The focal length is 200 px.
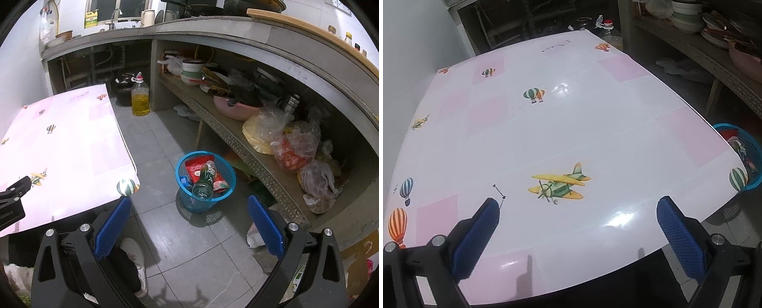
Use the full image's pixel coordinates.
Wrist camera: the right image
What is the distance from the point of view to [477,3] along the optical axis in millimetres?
1055

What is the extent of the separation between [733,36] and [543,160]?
0.666m

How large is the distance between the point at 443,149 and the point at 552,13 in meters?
1.380

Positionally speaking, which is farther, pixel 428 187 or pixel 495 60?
pixel 495 60

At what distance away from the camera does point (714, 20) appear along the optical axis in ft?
1.465

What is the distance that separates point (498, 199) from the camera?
0.736 feet

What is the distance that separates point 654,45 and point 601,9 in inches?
22.43

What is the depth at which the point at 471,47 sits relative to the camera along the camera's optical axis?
3.324 feet

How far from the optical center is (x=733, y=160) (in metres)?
0.188

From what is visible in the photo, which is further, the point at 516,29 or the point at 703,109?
the point at 516,29

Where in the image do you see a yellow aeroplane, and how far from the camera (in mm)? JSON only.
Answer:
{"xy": [560, 185], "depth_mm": 221}

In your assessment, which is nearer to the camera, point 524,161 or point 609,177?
point 609,177

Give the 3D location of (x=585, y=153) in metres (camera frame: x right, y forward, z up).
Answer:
(0.016, 0.243, 0.001)

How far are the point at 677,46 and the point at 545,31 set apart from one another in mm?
1051

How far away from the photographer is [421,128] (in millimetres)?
364

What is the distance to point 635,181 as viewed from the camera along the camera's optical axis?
20.5 cm

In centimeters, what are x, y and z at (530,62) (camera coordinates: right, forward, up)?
(-10.3, 43.3, 21.8)

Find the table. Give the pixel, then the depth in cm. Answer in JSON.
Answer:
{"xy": [545, 134], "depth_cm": 27.6}

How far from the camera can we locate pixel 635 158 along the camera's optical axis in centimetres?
22.3
